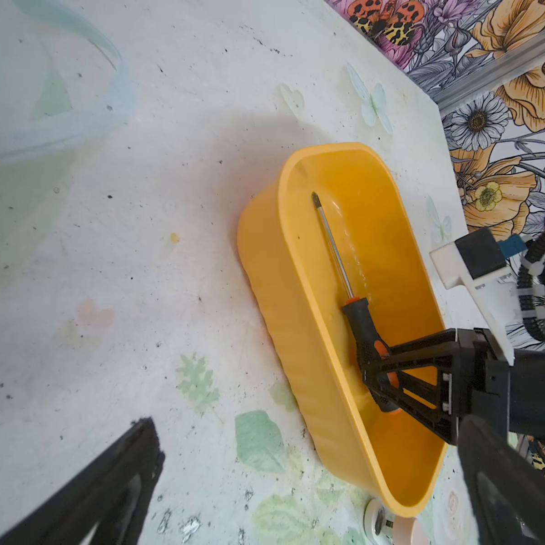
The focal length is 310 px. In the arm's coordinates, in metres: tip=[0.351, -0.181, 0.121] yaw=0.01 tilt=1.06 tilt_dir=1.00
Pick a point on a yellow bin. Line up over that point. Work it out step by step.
Yellow bin: pixel (262, 269)
Going straight down, the gripper lands at: (165, 417)
Error right in the image ≈ 0.038 m
Error up in the image ≈ 0.082 m
Image right, in the arm's axes = (cos(yaw), sin(yaw)) = (cos(0.01), sin(0.01)) = (1.000, 0.010)
Image up, in the arm's axes = (-sin(yaw), cos(yaw)) = (-0.010, 1.000)
Move = error right · image right + error up · image up = 0.038 · (1.000, 0.010) + 0.082 · (-0.010, 1.000) = (0.037, 0.082) m
Target = tip + move = (0.351, -0.181) + (0.037, 0.082) = (0.388, -0.099) m
Length of the move = √(0.037² + 0.082²) = 0.090 m
Lined up before moving (within 0.02 m)? 0.090 ≥ 0.02, so no
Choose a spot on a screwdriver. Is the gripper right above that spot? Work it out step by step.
Screwdriver: pixel (337, 255)
Going straight down, the gripper lands at: (165, 417)
Error right in the image ≈ 0.145 m
Error up in the image ≈ 0.129 m
Image right, in the arm's axes = (cos(yaw), sin(yaw)) = (cos(0.01), sin(0.01)) = (1.000, 0.010)
Image up, in the arm's axes = (-sin(yaw), cos(yaw)) = (-0.010, 1.000)
Move = error right · image right + error up · image up = 0.145 · (1.000, 0.010) + 0.129 · (-0.010, 1.000) = (0.144, 0.130) m
Target = tip + move = (0.351, -0.181) + (0.144, 0.130) = (0.495, -0.051) m
Length of the move = √(0.144² + 0.130²) = 0.194 m
Lined up (within 0.02 m)? 0.194 ≥ 0.02, so no
